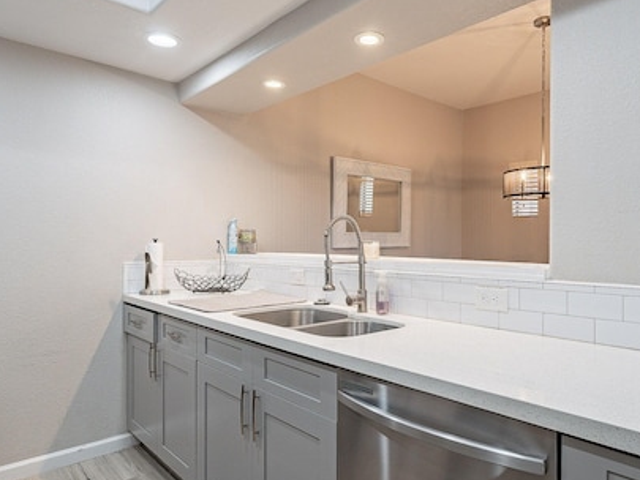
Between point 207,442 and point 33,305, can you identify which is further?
point 33,305

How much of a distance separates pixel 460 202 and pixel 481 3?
3.48 m

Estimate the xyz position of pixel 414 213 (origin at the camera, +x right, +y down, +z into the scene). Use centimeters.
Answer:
(97, -26, 459)

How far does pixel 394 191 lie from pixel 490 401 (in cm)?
348

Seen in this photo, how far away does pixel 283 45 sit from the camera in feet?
7.39

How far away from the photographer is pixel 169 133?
3.09 metres

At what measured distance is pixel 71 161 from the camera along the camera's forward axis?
107 inches

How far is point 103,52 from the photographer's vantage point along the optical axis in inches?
104

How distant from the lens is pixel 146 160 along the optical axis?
2981 mm

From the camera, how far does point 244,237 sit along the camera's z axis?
10.9 feet

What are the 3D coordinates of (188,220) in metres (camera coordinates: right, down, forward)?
(-0.89, -0.13, 3.15)

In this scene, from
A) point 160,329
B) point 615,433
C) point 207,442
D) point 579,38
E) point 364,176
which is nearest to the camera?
point 615,433

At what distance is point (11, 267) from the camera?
2.53 meters

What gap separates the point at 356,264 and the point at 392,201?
2.15 meters

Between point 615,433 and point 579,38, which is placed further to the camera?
point 579,38

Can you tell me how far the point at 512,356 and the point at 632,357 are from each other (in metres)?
0.34

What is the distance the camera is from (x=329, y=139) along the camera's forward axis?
3.90 metres

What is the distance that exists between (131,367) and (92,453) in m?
0.54

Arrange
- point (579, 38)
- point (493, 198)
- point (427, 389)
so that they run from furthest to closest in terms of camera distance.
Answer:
point (493, 198), point (579, 38), point (427, 389)

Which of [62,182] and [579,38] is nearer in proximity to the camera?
[579,38]

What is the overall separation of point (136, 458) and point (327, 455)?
186cm

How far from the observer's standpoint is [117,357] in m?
2.88

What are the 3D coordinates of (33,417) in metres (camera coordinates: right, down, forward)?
(-1.59, 0.99, 2.58)
